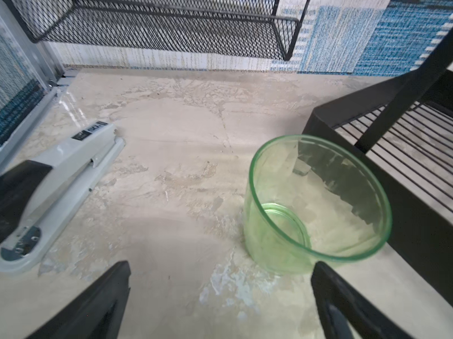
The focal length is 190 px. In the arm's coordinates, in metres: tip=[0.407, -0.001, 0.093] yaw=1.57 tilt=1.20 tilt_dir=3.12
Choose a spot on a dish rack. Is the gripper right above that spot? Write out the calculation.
Dish rack: at (420, 125)
Where the gripper would land: (216, 300)
Error right in the image: about 0.317 m
Error up in the image: about 0.214 m
Image right, in the arm's axes = (cos(yaw), sin(yaw)) = (cos(1.57), sin(1.57)) = (0.001, 1.000)
Image up, in the arm's axes = (-sin(yaw), cos(yaw)) = (-1.000, 0.001)
Move = error right * image right + error up * image up = 0.317 * (0.001, 1.000) + 0.214 * (-1.000, 0.001) = (-0.214, 0.317) m
New position = tip + move = (0.407, -0.001) + (-0.214, 0.317) = (0.193, 0.316) m
Distance to move = sqrt((-0.214)^2 + 0.317^2) = 0.382 m
Lined up (within 0.02 m)? 0.382 >= 0.02, so no
